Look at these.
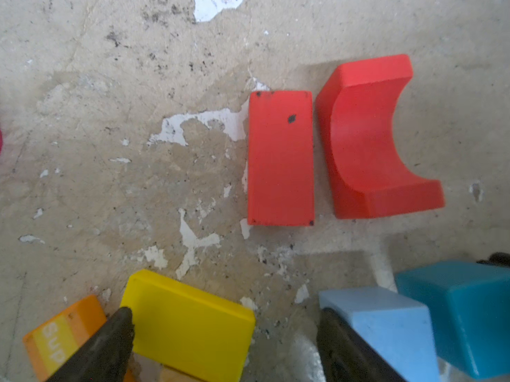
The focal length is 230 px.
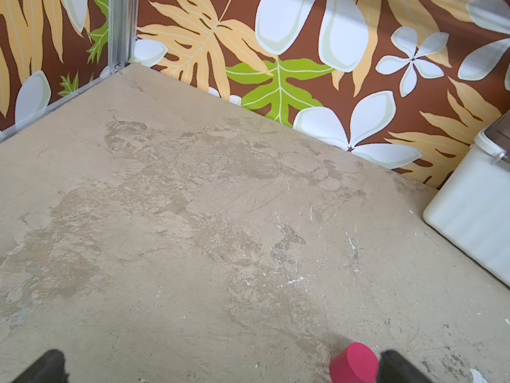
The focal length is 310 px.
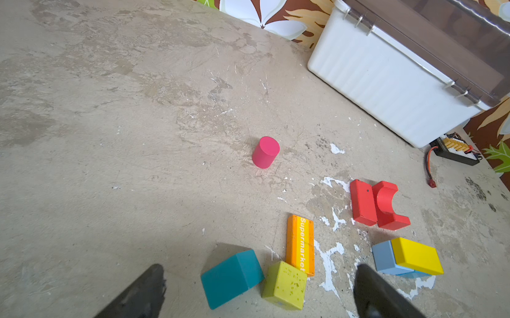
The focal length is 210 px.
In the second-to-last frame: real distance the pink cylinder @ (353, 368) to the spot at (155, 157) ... 12 in
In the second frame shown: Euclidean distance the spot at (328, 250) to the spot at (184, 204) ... 7 in
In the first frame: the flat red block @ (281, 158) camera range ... 4 in
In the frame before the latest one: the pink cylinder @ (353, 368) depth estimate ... 10 in
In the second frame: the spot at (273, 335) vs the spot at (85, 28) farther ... The spot at (85, 28)
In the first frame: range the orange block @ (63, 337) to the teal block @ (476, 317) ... 6 in
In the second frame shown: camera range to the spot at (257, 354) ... 11 in
